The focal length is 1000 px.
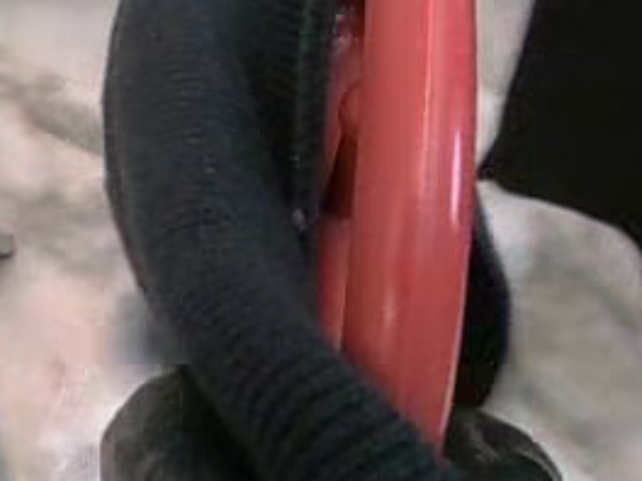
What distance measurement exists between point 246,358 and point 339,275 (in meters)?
0.017

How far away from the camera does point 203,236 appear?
0.081 m

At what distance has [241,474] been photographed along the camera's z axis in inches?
2.60

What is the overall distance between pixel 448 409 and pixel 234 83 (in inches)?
1.51

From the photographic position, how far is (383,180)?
0.253 ft

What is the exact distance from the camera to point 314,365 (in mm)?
66

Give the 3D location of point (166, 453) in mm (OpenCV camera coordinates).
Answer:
(-11, 15, 68)

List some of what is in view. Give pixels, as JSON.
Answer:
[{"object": "red hanger", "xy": [412, 108]}]

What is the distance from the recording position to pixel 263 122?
0.094 meters

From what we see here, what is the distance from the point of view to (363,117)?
81 millimetres

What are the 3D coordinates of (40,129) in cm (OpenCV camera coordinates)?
(-31.8, -12.4, 109.2)

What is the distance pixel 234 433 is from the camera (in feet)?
0.221

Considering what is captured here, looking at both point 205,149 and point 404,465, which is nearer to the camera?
point 404,465

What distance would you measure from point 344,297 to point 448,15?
0.024 meters

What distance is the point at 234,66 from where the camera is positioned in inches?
3.80

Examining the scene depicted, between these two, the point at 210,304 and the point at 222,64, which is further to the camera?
the point at 222,64

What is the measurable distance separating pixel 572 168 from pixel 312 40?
828 millimetres
